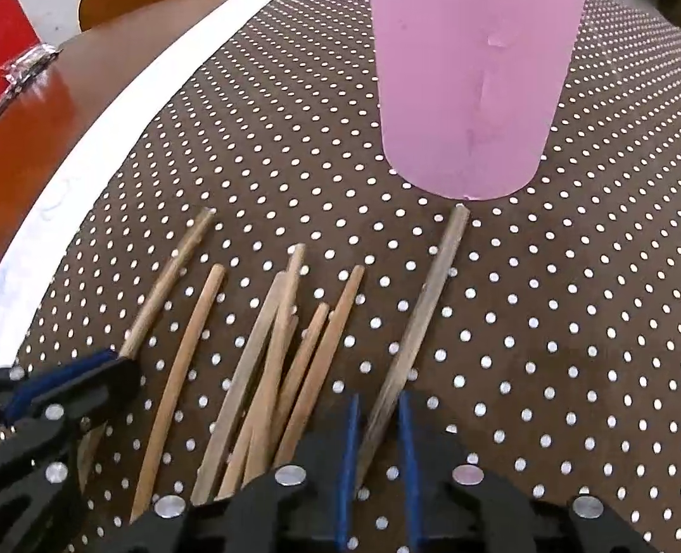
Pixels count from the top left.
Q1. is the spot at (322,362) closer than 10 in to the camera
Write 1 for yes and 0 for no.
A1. 1

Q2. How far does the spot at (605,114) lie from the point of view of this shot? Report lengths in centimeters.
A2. 20.1 cm

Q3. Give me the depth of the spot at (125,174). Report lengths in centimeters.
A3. 23.1 cm

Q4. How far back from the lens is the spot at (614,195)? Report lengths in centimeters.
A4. 16.9 cm

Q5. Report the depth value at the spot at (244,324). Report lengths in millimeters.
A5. 162 mm

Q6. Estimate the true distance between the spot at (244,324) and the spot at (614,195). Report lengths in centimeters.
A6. 19.6 cm

